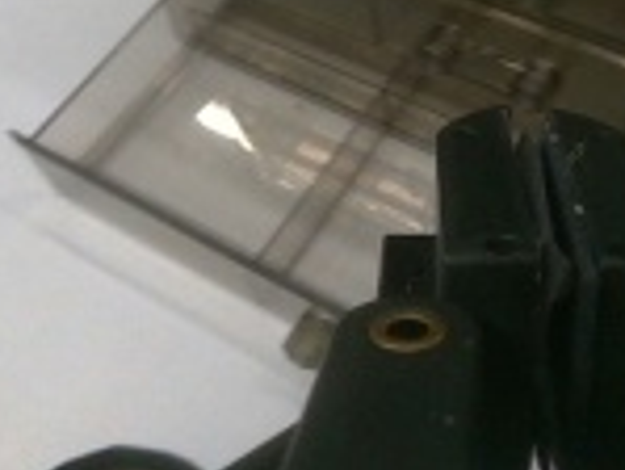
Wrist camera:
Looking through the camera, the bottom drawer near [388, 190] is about 10.4 inches away.
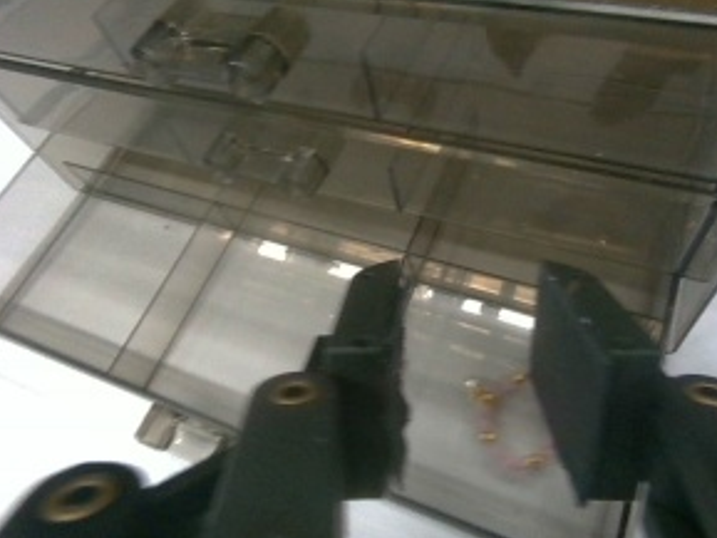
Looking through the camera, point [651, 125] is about 3.7 inches away.
